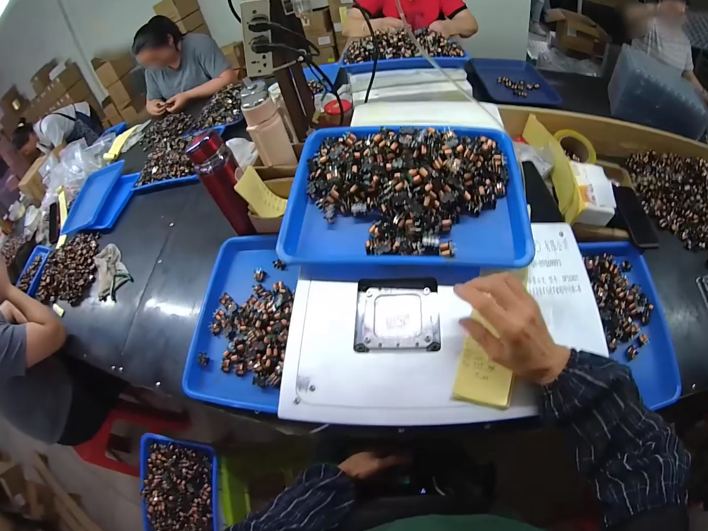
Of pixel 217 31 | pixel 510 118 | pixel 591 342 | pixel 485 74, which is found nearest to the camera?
pixel 591 342

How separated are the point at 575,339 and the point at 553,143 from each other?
45.4 cm

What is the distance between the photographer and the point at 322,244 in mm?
436

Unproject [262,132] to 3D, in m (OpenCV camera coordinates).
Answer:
(-0.179, -0.255, 0.564)

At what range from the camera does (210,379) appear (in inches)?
19.24

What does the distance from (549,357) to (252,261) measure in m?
0.540

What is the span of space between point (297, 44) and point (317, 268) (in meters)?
0.478

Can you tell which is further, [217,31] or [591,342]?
[217,31]

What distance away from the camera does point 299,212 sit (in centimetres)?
45.7

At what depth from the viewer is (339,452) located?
0.493 metres

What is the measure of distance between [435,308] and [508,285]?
107 mm

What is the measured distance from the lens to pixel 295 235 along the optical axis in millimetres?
446

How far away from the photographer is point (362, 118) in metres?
0.565

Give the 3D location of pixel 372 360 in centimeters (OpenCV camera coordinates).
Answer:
(2.0, 10.5, 34.4)

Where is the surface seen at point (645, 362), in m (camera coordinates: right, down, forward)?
(0.488, 0.172, 0.355)

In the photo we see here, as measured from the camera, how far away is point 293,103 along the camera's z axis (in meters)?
0.633

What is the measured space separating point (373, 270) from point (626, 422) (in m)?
0.346

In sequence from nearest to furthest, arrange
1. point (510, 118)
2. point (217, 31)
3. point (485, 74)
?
point (510, 118)
point (485, 74)
point (217, 31)

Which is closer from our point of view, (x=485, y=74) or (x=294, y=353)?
(x=294, y=353)

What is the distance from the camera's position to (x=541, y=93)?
0.822 m

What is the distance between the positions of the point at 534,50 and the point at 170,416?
285.5 centimetres

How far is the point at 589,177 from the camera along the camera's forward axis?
478 mm
